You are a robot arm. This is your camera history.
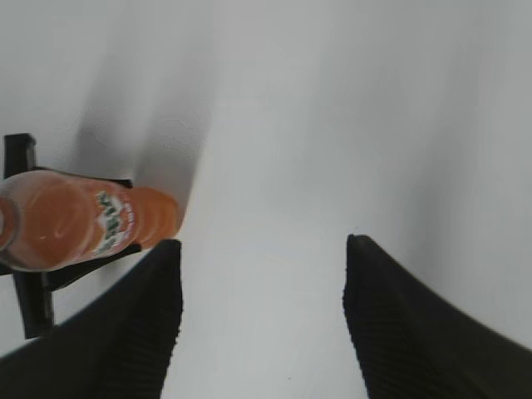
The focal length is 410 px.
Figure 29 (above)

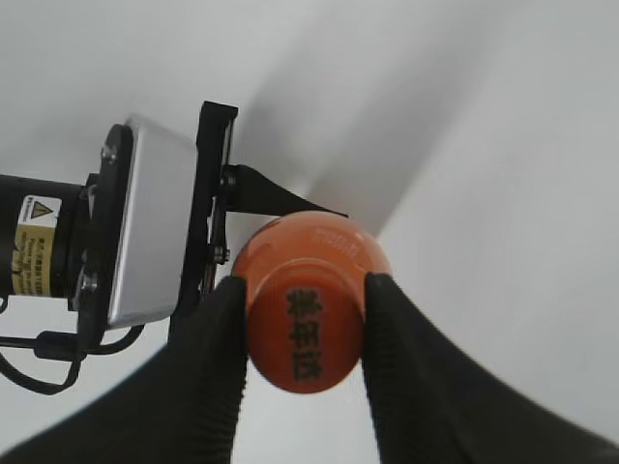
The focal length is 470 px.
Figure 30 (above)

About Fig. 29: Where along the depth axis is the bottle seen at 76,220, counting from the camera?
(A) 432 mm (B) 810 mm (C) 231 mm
C
